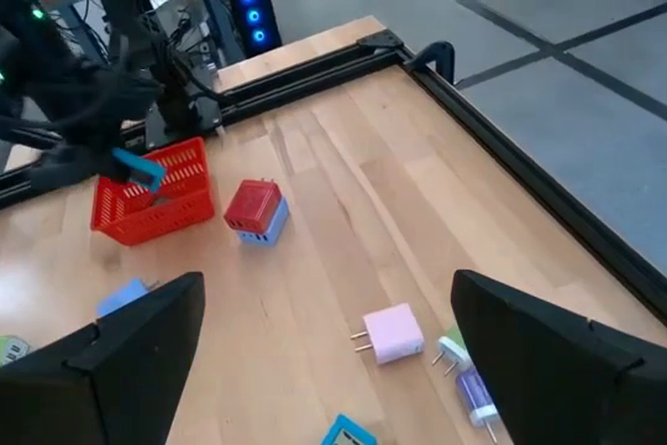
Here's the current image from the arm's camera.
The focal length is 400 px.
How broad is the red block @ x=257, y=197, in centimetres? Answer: Roughly 4.9 cm
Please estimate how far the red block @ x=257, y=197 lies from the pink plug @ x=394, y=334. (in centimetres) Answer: Roughly 20.8 cm
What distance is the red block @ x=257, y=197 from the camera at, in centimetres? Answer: Roughly 45.3 cm
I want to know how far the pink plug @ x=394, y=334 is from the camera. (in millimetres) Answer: Roughly 348 mm
